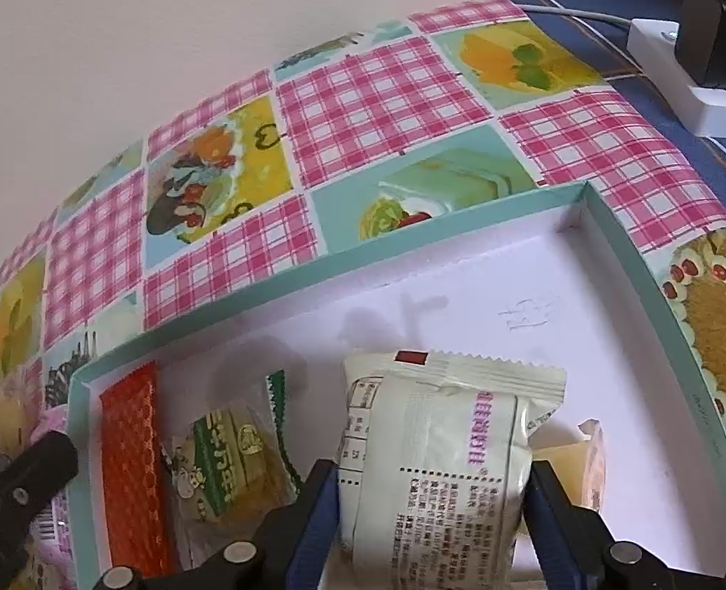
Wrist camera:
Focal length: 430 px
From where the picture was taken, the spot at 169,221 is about 0.282 meters away.
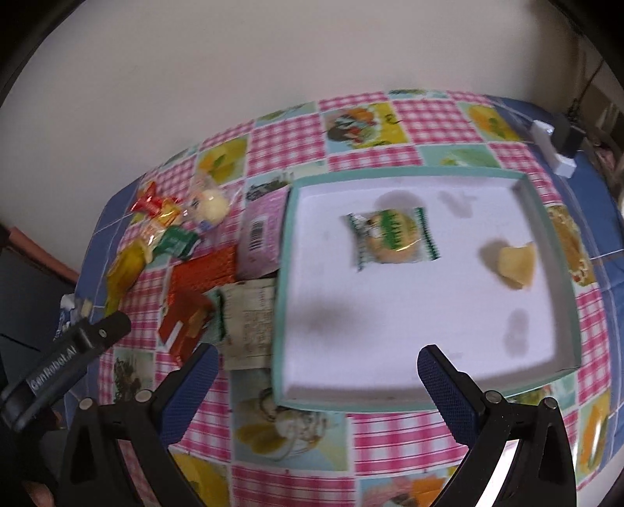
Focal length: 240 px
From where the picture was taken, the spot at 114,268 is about 0.278 meters away.
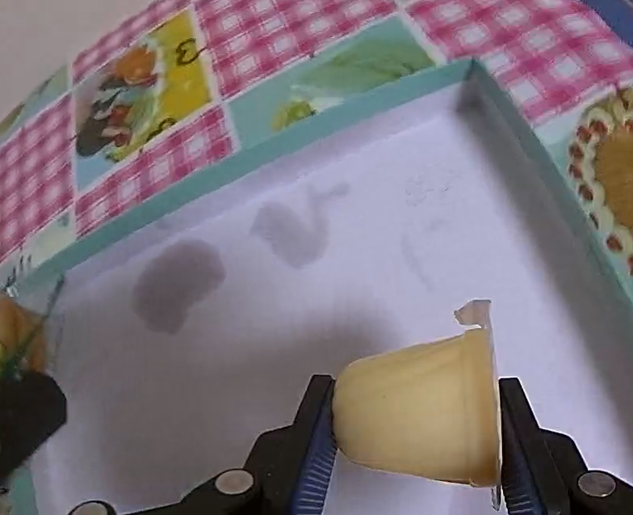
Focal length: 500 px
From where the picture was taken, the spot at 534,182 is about 0.186 meters away.
